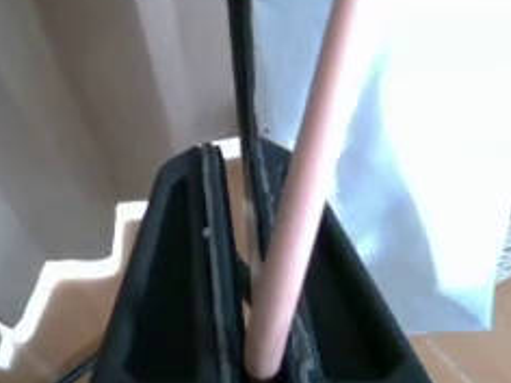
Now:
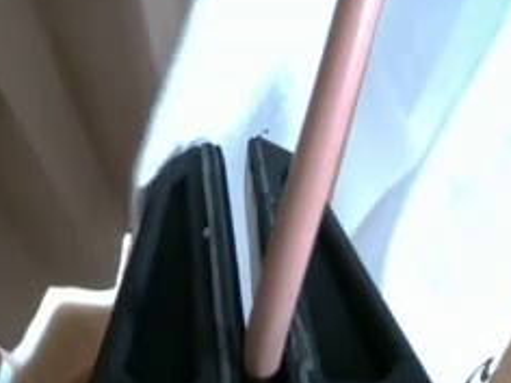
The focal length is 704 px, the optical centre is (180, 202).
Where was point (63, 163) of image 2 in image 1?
[59, 139]
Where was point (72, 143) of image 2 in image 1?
[67, 119]
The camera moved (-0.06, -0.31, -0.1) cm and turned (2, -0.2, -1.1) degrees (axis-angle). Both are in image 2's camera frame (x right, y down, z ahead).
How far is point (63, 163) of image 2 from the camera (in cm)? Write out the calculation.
In image 1: (59, 139)
Lens distortion: small
Corrected for the turn = (59, 139) rotated by (-2, 0.2, 1.1) degrees = (63, 161)
Parallax in y = 161 − 163 = -2 px, too small to triangulate
Depth by eye ≈ 106.3 cm
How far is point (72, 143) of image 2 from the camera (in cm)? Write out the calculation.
In image 1: (67, 119)
Lens distortion: small
Corrected for the turn = (67, 119) rotated by (-2, 0.2, 1.1) degrees = (71, 142)
Parallax in x = 71 − 72 = -1 px, too small to triangulate
Depth by eye ≈ 104.3 cm
